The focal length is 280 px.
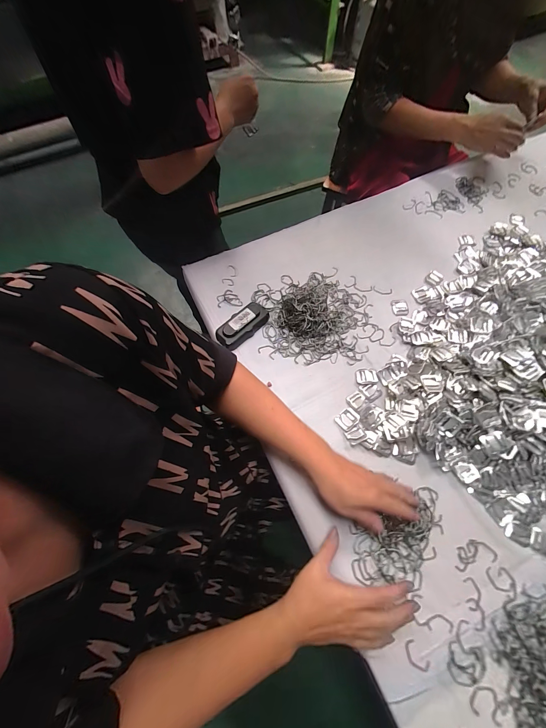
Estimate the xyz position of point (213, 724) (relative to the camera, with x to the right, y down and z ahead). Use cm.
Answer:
(-21.6, 131.6, 102.3)

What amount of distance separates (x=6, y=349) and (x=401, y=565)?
1.620 ft

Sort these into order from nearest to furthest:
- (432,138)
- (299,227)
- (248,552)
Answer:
1. (248,552)
2. (299,227)
3. (432,138)

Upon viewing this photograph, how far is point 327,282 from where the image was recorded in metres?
0.593

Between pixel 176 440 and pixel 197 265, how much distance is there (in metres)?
0.454

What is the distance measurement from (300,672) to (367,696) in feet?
0.809

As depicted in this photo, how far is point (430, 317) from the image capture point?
1.812 ft

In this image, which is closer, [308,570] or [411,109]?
[308,570]

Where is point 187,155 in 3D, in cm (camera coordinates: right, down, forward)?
(-12.8, -31.3, 42.0)

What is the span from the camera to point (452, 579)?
384 mm

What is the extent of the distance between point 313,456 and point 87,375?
27.7cm

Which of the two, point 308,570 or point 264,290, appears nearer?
point 308,570

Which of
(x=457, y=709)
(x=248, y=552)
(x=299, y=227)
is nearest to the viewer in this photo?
(x=457, y=709)

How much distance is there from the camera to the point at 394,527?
0.397 meters

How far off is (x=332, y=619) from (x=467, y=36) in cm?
119.9

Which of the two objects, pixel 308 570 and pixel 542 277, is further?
pixel 542 277

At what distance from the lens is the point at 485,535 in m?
0.400

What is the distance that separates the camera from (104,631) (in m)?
0.223

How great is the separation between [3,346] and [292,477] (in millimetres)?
382

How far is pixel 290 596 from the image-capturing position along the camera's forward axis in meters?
0.335

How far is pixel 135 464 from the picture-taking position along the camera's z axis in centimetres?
21.4

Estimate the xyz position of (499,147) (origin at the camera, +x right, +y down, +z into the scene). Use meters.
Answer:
(0.553, -0.528, 0.685)

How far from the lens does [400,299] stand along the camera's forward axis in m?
0.576
